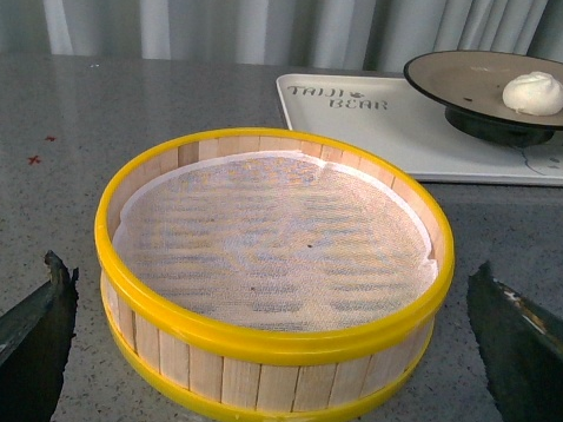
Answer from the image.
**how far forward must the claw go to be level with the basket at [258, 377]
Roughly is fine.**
7 cm

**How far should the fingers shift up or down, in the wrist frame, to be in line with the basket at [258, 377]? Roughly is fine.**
11 cm down

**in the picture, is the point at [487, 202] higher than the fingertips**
yes

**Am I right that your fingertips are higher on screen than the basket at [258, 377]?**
yes

